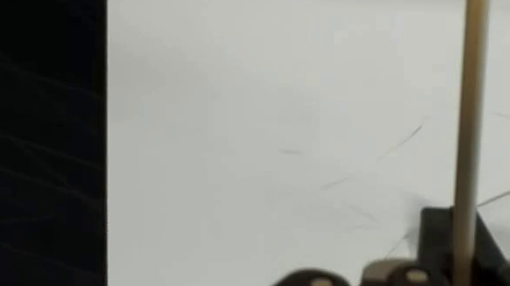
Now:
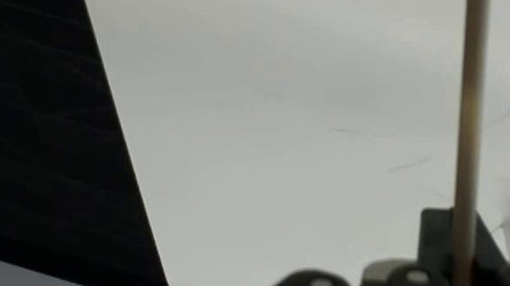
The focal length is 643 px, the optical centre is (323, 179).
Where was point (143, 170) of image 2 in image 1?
[117, 192]
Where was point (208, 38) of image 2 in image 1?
[198, 72]
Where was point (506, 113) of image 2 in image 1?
[409, 137]
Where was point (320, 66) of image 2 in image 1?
[279, 98]
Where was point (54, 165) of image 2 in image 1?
out of view
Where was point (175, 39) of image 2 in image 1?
[172, 73]
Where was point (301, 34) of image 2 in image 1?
[269, 71]
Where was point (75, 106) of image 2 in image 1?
out of view
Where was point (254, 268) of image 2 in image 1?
out of view
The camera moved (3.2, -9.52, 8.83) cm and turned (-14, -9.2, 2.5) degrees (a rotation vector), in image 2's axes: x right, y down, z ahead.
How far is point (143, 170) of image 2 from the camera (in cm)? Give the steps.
Same point in image 1: (117, 192)
Lens distortion: small
With the camera's turn undone = (117, 192) rotated by (14, 9.2, -2.5) degrees = (221, 41)
Shift in y = 41 - 170 = -129 px
Pixels from centre = 41 - 179 = -138 px
Depth = (focal length * move down - pixels from centre * move ahead) / shift = (643 * (-9.52) - (-138) * 8.83) / (-129) = (-6121.36 - (-1218.54)) / (-129) = -4902.82 / (-129) = 38.0 cm
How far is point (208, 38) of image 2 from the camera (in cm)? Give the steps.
Same point in image 1: (198, 72)
Lens distortion: small
With the camera's turn undone = (198, 72) rotated by (14, 9.2, -2.5) degrees = (290, -92)
Shift in y = -92 - 38 = -130 px
Pixels from centre = -92 - 179 = -271 px
Depth = (focal length * move down - pixels from centre * move ahead) / shift = (643 * (-9.52) - (-271) * 8.83) / (-130) = (-6121.36 - (-2392.93)) / (-130) = -3728.43 / (-130) = 28.7 cm
